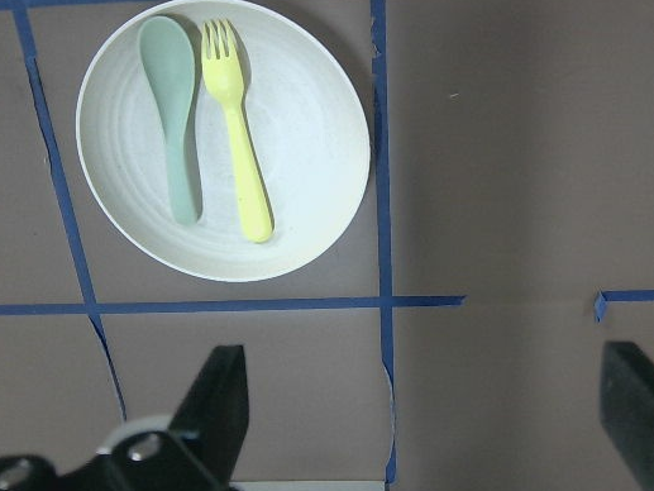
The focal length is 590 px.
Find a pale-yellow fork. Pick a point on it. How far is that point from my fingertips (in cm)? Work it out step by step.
Where the fingertips would meet: pixel (422, 356), depth ~ 15.9 cm
Pale-yellow fork: pixel (238, 163), depth ~ 41.7 cm
Ahead = object depth - fingertip depth = 41.7 - 15.9 = 25.8 cm
Right of the fingertips ~ -11.1 cm
Down from the fingertips ~ -7.3 cm
Straight-line distance = sqrt(ahead**2 + right**2 + down**2) = sqrt(25.8**2 + (-11.1)**2 + (-7.3)**2) = 29.0 cm
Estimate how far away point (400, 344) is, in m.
0.490
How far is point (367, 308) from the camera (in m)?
0.477
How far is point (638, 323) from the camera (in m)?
0.478
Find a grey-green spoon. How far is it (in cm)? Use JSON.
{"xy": [176, 120], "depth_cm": 40.3}
